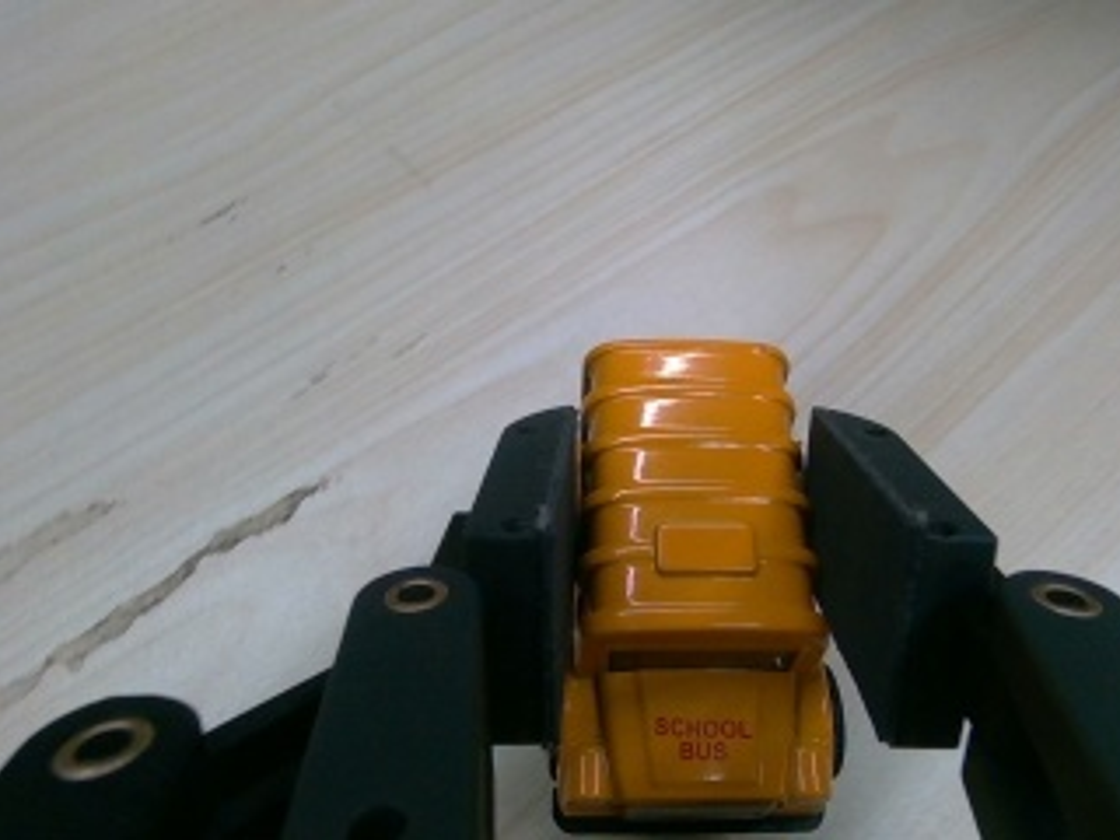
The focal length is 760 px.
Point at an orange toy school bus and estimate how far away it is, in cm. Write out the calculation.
Location: (687, 561)
Opposite edges: (579, 581), (810, 581)
Span in the image = 810 - 579 = 231 px
Real span ≈ 2.5 cm
Distance from the camera = focal length * real span / span in the image = 760 * 2.5 / 231 = 8.2 cm
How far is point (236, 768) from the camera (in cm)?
6.2
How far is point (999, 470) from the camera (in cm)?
15.5
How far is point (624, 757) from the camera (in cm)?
7.7
